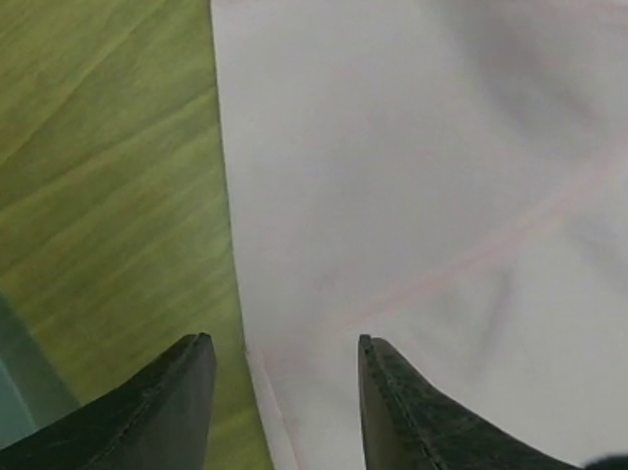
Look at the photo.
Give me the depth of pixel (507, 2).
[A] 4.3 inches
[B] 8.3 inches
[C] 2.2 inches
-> B
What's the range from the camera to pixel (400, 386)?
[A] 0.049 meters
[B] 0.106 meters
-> B
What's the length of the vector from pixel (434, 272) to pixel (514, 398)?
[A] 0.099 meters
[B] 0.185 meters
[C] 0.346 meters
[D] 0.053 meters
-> D
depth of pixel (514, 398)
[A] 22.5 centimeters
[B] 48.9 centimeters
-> A
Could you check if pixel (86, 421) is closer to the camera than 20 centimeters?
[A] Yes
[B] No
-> A
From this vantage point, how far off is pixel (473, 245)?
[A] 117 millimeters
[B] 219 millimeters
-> B
